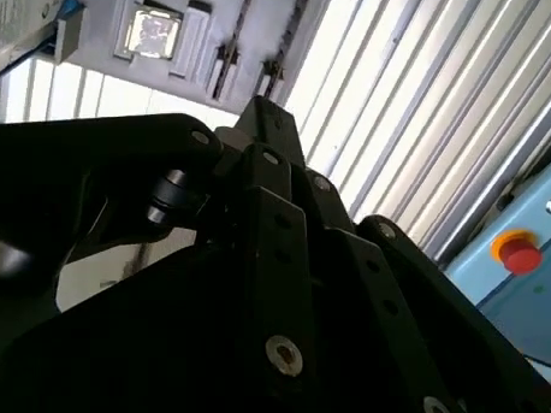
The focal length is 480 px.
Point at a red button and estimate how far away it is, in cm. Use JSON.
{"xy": [520, 252], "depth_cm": 37.7}
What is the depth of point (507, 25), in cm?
34.5
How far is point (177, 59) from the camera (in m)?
0.351
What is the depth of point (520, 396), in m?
0.078
